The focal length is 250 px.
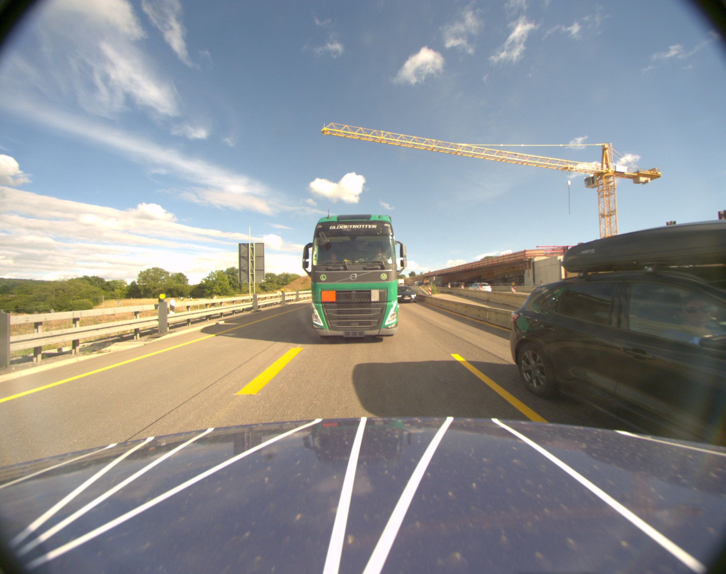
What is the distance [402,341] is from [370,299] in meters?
2.00

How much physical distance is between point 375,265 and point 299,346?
3407 millimetres

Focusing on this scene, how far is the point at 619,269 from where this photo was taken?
2.62 metres

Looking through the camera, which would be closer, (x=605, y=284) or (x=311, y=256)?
(x=605, y=284)

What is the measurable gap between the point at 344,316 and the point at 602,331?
199 inches

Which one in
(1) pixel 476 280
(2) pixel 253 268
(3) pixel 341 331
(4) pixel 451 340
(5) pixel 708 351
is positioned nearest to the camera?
(5) pixel 708 351

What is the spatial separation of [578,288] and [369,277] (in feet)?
15.2

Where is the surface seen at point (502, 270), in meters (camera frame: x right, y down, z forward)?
(26.49, -3.80, 49.11)

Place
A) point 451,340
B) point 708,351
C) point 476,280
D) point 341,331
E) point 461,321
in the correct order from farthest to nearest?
1. point 476,280
2. point 461,321
3. point 451,340
4. point 341,331
5. point 708,351

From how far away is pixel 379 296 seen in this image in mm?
6993

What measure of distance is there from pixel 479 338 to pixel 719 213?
24.5 meters

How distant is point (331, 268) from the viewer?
24.7 feet

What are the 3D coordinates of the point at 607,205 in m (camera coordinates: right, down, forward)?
(52.34, -18.18, 54.92)

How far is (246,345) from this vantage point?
783 cm

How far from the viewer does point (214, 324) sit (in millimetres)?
12267

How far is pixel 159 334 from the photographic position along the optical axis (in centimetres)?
904

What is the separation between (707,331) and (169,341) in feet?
39.9

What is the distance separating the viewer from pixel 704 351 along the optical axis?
258 centimetres

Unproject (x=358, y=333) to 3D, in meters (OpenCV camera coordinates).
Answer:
(-0.17, 1.16, 6.70)

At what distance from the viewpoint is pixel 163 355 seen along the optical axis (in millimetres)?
6947

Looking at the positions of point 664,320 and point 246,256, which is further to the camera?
point 246,256

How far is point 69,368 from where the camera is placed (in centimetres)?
583

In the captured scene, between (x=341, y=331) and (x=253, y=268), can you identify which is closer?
(x=341, y=331)
